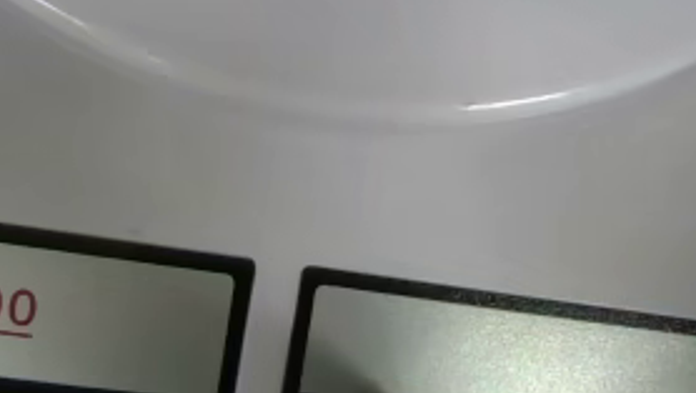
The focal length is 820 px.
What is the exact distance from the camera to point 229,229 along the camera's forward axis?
3.71 inches

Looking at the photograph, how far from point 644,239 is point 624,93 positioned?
2.0 cm

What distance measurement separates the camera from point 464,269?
9.8cm

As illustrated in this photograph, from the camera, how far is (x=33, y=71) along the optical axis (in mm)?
91

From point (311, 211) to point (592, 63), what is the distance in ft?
0.12

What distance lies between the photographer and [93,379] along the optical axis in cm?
9.4

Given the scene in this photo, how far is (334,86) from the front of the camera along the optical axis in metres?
0.09

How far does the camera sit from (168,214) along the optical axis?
0.307ft

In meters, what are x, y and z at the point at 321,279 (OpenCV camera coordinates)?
(-0.003, 0.010, 0.096)

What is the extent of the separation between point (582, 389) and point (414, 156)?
0.119 ft

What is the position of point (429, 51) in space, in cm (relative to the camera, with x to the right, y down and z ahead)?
(0.9, -1.5, 8.6)

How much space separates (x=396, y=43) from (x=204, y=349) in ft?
0.14

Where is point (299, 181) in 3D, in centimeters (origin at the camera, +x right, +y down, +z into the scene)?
(-0.5, -0.2, 9.5)

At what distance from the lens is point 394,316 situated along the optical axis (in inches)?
3.83

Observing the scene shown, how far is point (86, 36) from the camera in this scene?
0.273 ft

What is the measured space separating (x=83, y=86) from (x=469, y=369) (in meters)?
0.06

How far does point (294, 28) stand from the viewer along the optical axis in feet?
0.27

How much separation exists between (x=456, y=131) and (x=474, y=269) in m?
0.02
